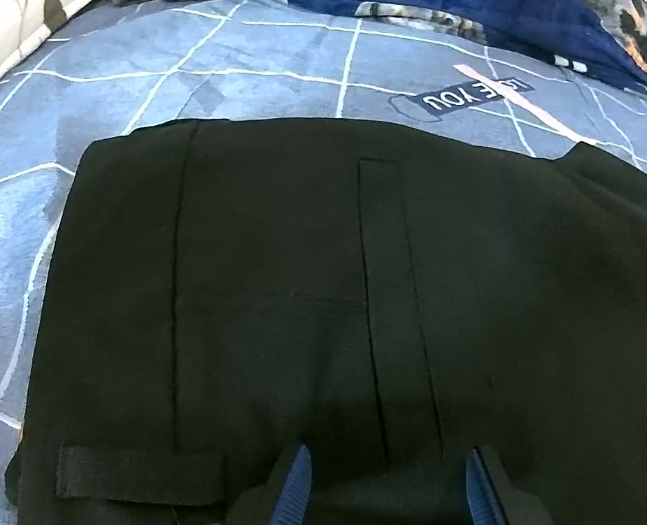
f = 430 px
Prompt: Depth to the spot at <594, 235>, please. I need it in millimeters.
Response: 172 millimeters

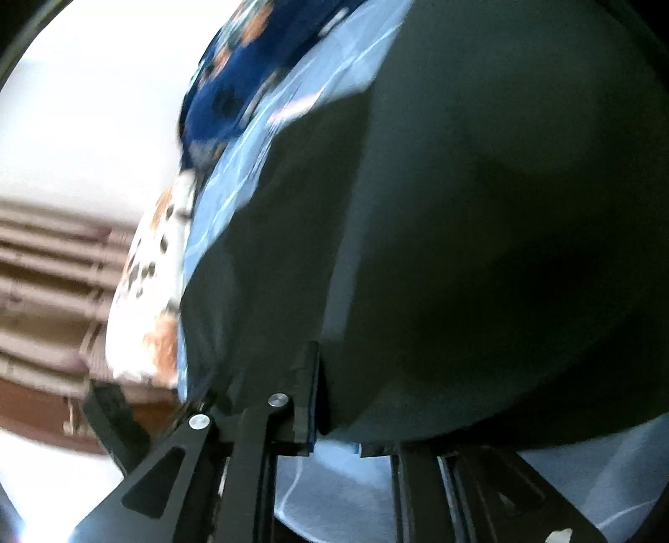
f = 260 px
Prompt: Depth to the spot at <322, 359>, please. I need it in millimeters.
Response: 94 millimeters

